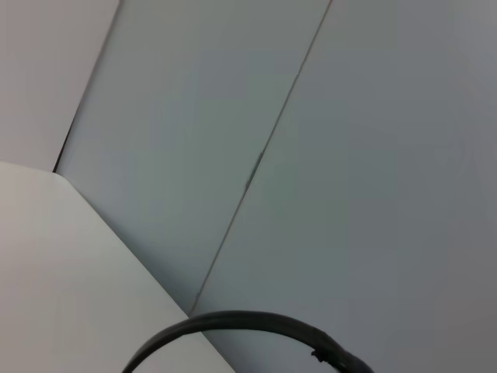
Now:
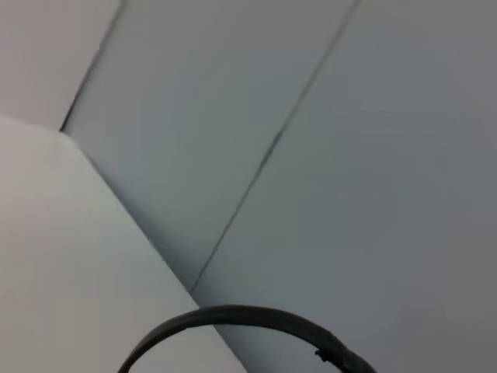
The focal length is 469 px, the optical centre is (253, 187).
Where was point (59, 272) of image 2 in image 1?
[58, 302]
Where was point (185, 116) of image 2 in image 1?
[172, 146]
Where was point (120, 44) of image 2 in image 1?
[107, 84]
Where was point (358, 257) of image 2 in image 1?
[345, 264]
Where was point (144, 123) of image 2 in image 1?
[133, 156]
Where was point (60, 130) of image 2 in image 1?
[53, 171]
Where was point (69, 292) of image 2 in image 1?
[69, 320]
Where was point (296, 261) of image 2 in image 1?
[287, 274]
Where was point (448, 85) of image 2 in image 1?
[412, 95]
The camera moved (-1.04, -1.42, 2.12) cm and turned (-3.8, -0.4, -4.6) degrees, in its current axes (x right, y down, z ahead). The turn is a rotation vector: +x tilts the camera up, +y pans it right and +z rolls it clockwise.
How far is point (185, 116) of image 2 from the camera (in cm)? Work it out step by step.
In image 1: (172, 146)
Lens distortion: small
Without the rotation = (172, 146) rotated by (3.8, 0.4, 4.6) degrees = (180, 108)
Disparity in y = 108 - 116 = -8 px, too small to triangulate
Depth ~ 60.4 cm
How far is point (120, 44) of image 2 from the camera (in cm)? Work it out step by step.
In image 1: (107, 84)
Lens distortion: small
Without the rotation = (107, 84) rotated by (3.8, 0.4, 4.6) degrees = (118, 40)
Disparity in y = 40 - 44 = -4 px, too small to triangulate
Depth ~ 71.1 cm
